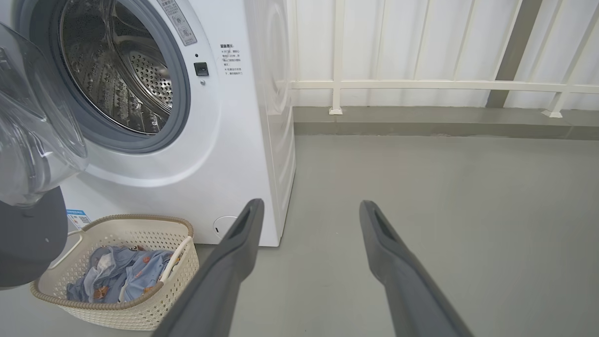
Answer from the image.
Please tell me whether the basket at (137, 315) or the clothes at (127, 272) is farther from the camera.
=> clothes
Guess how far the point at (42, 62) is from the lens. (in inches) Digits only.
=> 14.0
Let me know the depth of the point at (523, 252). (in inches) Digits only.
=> 24.0
